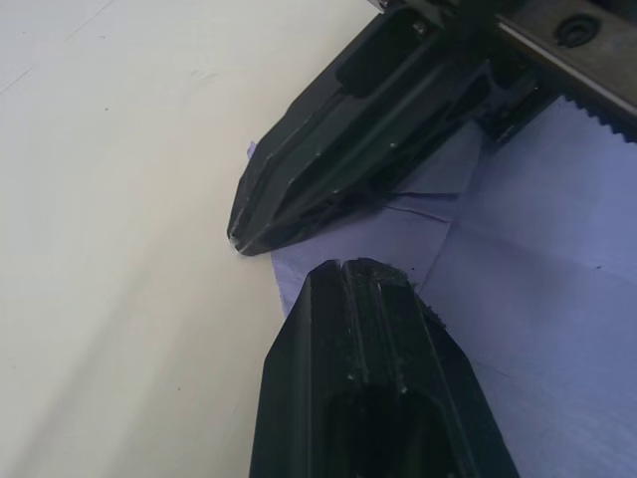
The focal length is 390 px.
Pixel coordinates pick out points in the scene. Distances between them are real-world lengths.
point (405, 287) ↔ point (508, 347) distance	3 centimeters
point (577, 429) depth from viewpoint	8 centimeters
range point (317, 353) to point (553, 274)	7 centimeters
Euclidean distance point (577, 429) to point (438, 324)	4 centimeters
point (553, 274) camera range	10 centimeters
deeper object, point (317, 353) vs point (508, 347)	point (508, 347)
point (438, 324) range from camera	7 centimeters
